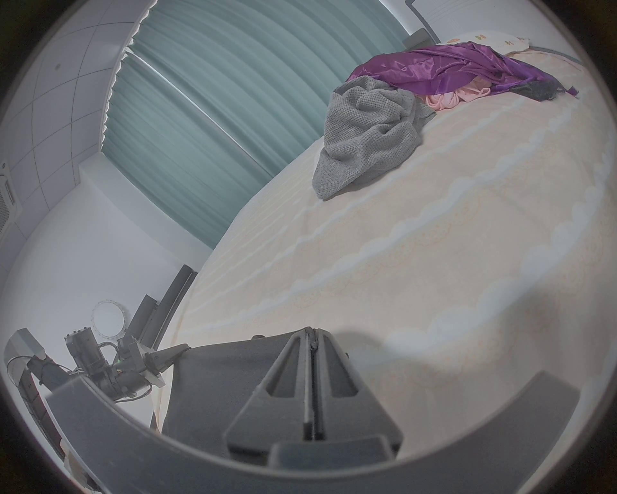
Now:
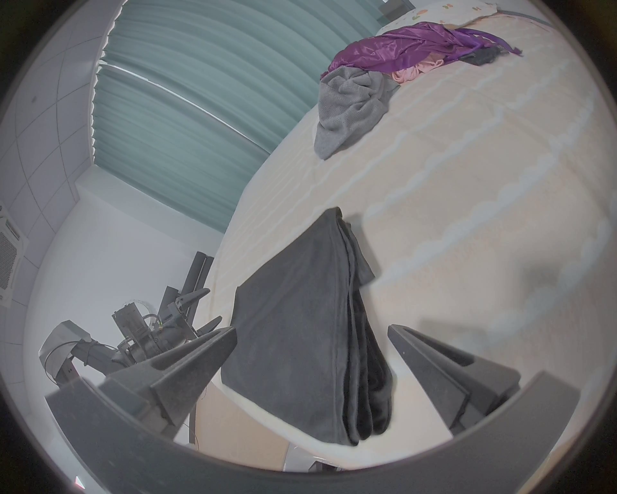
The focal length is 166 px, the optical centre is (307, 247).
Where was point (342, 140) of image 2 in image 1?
[353, 176]
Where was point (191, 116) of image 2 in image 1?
[200, 125]
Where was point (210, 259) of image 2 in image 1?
[194, 276]
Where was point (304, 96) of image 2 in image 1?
[314, 122]
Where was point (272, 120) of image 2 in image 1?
[279, 143]
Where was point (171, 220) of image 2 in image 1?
[164, 227]
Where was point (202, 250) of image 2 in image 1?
[190, 264]
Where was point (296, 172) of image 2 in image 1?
[288, 209]
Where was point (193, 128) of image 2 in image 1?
[200, 139]
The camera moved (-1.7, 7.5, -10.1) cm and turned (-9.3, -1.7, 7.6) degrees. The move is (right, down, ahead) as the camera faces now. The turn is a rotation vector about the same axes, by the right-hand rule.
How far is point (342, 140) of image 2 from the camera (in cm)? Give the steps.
In image 1: (353, 176)
Lens distortion: too large to triangulate
Depth ≈ 26.6 cm
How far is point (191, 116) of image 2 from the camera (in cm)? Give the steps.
In image 1: (200, 125)
Lens distortion: too large to triangulate
Depth ≈ 112.1 cm
